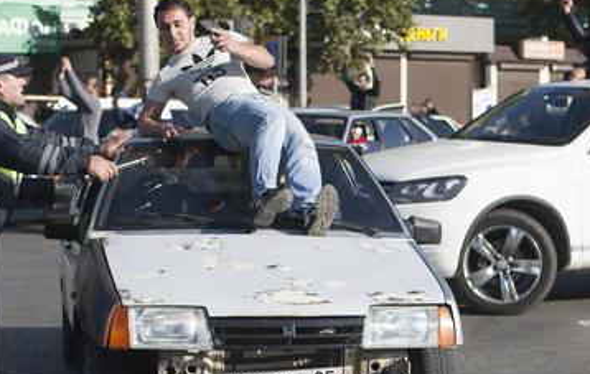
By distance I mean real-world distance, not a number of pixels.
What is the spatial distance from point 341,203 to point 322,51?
38723mm

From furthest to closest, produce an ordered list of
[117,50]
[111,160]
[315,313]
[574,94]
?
[117,50], [574,94], [111,160], [315,313]

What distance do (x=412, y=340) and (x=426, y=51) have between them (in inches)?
2001

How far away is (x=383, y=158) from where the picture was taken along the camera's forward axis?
13.5 metres

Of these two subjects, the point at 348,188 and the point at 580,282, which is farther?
the point at 580,282

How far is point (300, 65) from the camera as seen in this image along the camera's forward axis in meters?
44.1

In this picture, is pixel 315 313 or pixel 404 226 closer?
pixel 315 313

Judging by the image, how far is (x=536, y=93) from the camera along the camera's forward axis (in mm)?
13916

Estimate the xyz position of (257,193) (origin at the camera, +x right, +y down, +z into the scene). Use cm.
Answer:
(-17, 3, 840)

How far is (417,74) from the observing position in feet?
190

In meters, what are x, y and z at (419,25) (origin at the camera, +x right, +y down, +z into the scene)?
(3.81, -4.95, 55.79)

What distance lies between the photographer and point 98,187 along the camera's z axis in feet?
29.9

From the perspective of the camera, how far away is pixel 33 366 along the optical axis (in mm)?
10212

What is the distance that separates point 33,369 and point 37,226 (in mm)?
12503

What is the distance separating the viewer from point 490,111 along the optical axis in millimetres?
14019

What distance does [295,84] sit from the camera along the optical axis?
160ft

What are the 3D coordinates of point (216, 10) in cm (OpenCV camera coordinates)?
(-180, -407, 4228)

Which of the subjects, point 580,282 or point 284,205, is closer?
point 284,205

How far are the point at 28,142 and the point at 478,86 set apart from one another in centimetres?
5281

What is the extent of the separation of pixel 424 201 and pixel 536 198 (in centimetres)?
80

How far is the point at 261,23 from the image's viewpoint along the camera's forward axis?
146 ft

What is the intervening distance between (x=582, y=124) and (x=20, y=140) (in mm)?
6144

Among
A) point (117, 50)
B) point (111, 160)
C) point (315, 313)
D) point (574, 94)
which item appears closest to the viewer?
point (315, 313)
